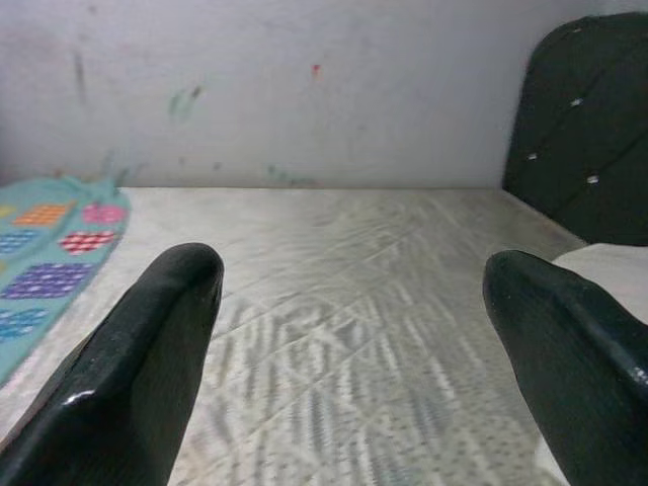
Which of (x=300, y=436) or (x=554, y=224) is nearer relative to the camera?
(x=300, y=436)

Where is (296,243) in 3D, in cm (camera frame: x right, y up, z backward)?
(-7.8, -0.2, -103.6)

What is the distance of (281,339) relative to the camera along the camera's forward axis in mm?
697

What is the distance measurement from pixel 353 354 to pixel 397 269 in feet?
1.031

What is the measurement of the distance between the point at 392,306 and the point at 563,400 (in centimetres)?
74.3

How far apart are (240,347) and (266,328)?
0.065m

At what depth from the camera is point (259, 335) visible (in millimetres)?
706

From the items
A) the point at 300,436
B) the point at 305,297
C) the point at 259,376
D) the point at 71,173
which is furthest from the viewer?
the point at 71,173

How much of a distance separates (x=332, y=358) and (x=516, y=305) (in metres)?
0.600

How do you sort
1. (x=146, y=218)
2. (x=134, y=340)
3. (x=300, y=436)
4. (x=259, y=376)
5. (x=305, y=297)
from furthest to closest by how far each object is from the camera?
(x=146, y=218) → (x=305, y=297) → (x=259, y=376) → (x=300, y=436) → (x=134, y=340)

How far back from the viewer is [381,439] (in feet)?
1.733

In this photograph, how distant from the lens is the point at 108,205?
118.2 cm

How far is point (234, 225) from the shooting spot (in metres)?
1.124

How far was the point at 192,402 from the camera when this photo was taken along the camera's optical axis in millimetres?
87

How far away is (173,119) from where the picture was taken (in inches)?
52.44

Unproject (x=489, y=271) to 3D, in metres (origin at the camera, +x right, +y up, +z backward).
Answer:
(0.041, -0.007, -0.103)

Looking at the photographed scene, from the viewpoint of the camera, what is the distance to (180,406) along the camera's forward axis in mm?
79

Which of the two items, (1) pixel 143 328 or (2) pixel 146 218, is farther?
(2) pixel 146 218

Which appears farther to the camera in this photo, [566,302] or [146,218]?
[146,218]

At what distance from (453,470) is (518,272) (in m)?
0.498

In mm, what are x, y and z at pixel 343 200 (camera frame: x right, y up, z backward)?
(54, 135, -1326)

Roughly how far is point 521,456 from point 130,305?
1.930ft

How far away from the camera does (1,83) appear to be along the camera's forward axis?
1.242 m
